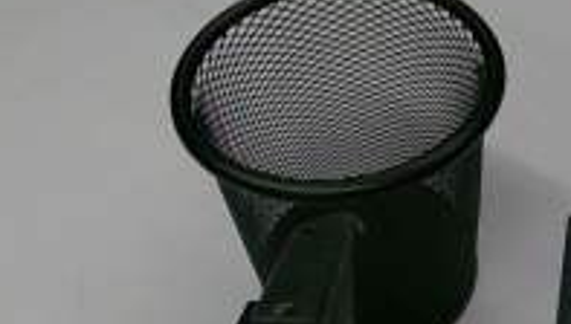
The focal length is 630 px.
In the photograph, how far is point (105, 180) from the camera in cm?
30.4

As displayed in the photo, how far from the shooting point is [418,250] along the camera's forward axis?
0.18 m

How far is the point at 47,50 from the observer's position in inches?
14.93

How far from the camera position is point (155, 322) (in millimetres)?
248

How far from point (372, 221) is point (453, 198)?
1.05 inches

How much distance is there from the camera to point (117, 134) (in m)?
0.32

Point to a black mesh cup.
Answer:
(346, 160)

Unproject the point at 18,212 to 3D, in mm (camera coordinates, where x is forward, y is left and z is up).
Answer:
(299, 114, -23)

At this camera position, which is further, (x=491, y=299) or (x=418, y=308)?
(x=491, y=299)

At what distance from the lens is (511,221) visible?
24.9 cm

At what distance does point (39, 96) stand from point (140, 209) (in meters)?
0.10

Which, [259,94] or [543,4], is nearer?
[259,94]

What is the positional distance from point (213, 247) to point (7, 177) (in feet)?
0.36

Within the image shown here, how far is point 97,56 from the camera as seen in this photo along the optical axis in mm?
370

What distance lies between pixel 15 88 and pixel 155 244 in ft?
0.46

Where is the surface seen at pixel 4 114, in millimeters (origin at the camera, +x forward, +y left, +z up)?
(347, 138, 23)

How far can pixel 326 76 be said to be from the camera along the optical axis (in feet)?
0.72

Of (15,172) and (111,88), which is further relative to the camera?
(111,88)
